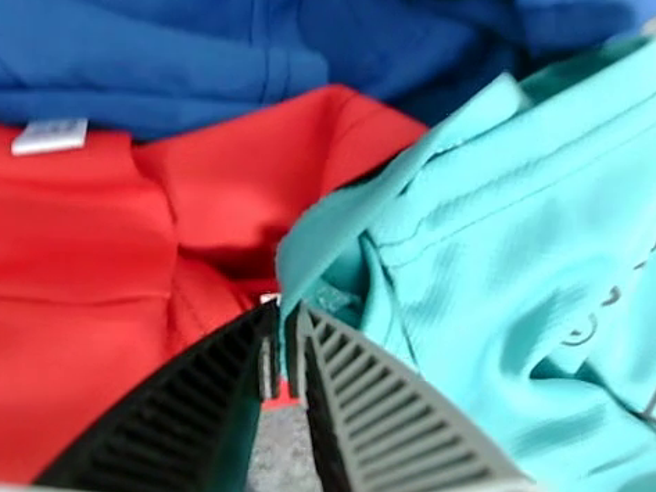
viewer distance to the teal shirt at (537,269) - 15.9 centimetres.
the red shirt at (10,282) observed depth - 13.2 centimetres.
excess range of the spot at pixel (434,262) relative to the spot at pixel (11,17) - 2.4 centimetres.
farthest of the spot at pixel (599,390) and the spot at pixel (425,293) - The spot at pixel (599,390).
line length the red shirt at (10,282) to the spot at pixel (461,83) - 12.7 centimetres.
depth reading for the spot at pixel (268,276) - 16.4 centimetres.
